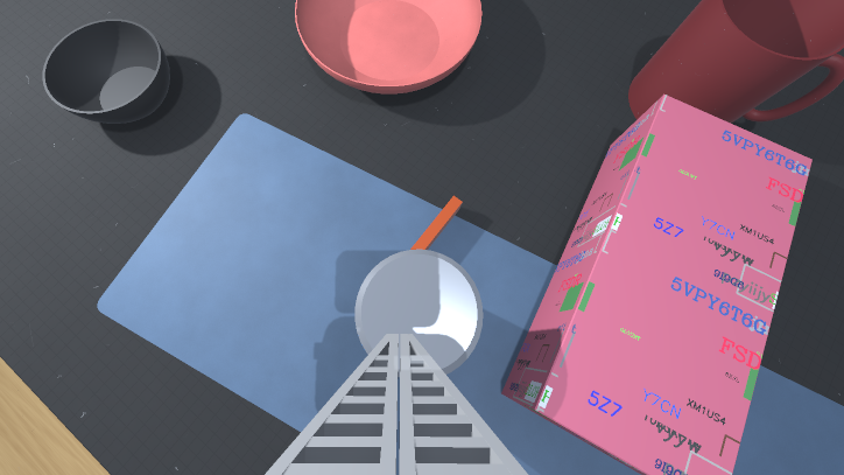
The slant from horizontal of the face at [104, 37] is 75 deg.
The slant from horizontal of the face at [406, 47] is 0 deg.
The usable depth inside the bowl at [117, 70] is 40 millimeters.
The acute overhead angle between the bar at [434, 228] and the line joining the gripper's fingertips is 52 deg.
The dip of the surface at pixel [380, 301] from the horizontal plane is 0 deg.
